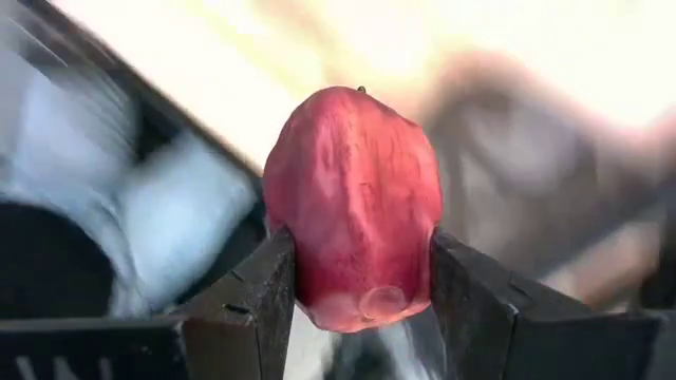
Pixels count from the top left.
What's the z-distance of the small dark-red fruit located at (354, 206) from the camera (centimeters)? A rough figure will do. Roughly 9 centimeters
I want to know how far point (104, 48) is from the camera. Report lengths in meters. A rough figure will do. Roughly 0.33 meters
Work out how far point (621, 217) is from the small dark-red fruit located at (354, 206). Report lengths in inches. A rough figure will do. Roughly 10 inches
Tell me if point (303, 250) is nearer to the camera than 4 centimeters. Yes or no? No
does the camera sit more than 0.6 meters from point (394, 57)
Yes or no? No
